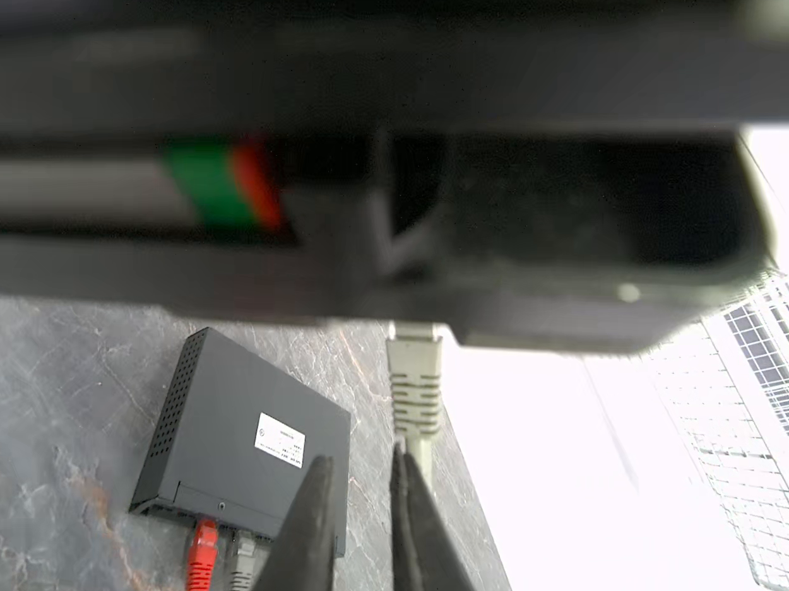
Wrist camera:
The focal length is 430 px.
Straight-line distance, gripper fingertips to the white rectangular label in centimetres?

Straight-line range from the fingertips to the white rectangular label: 23.1 centimetres.

